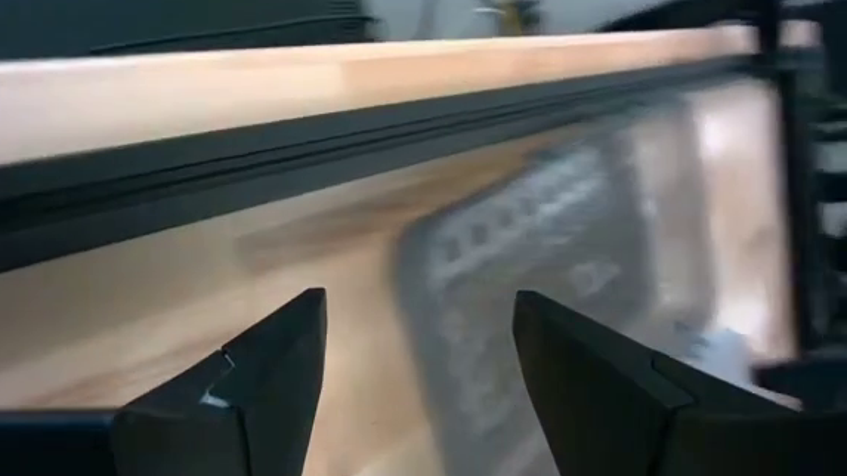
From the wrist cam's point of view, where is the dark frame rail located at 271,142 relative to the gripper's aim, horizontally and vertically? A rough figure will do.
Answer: 42 mm to the left; 31 mm up
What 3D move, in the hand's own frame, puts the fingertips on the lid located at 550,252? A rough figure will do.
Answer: 73 mm to the right; 34 mm down; 117 mm forward
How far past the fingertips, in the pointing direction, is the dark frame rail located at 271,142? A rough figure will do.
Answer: 47 mm
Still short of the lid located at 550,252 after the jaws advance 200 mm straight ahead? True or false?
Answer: False
